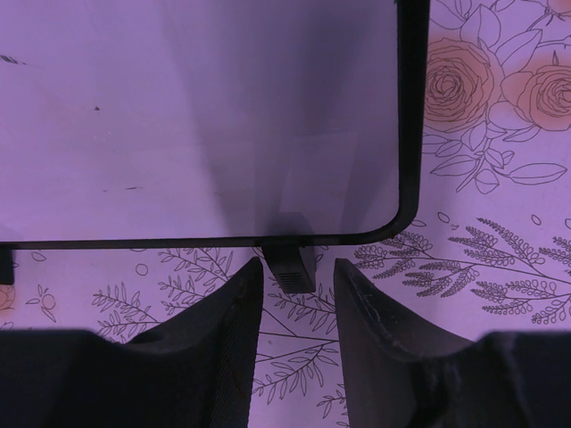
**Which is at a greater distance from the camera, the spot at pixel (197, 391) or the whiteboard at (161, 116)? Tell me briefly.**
Farther: the whiteboard at (161, 116)

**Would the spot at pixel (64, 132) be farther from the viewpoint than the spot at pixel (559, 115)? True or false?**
False

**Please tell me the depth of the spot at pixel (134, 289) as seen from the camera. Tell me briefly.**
Maybe 0.184 m.

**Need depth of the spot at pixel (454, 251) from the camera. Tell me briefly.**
About 0.151 m from the camera.

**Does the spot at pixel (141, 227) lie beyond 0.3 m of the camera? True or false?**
False

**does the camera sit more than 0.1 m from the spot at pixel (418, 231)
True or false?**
True

